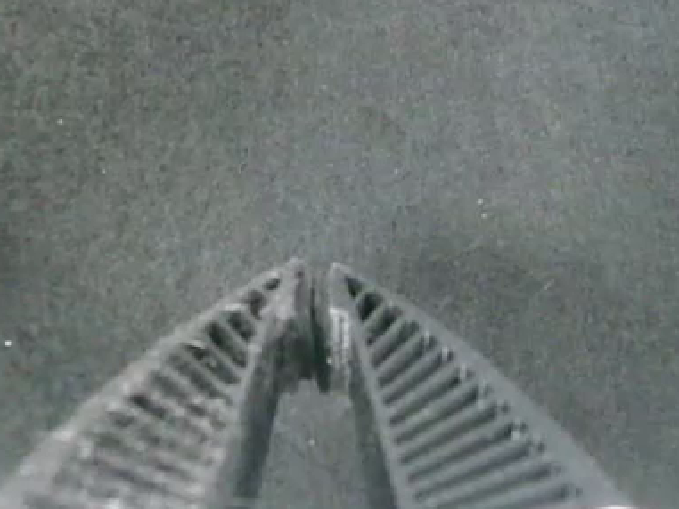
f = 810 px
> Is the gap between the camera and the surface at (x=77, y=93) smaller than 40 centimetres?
yes
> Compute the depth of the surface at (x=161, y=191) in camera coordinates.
about 16.9 centimetres
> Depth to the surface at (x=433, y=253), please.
about 17.0 centimetres
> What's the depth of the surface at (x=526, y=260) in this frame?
about 17.1 centimetres
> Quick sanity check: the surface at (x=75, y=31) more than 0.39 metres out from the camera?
no
